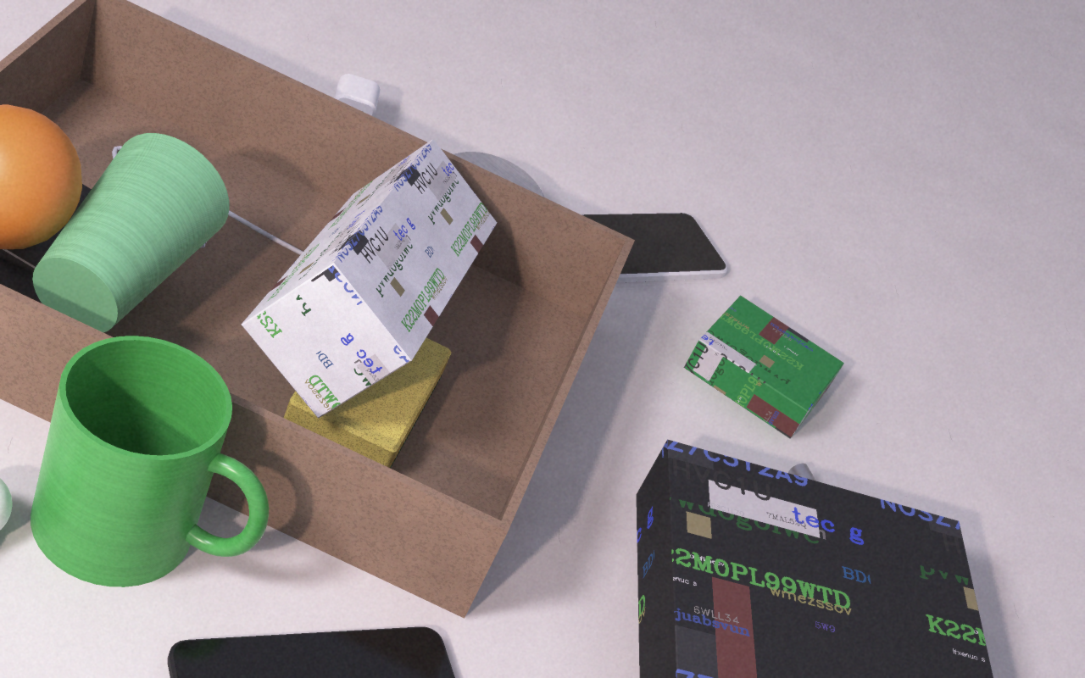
The distance from the camera to the box at (764,365) comes out to 1.14 meters.
distance from the box at (764,365) to the point at (709,147) is roughly 0.30 meters
The mug at (130,495) lies at roughly 0.81 meters from the camera.
In this photo, of the point at (159,395) and the point at (709,147), the more distant one is the point at (709,147).
The distance from the camera to the cup at (132,230) comes out to 0.93 meters.
The distance separating the cup at (132,230) and the mug at (130,495) is roughly 0.18 meters.
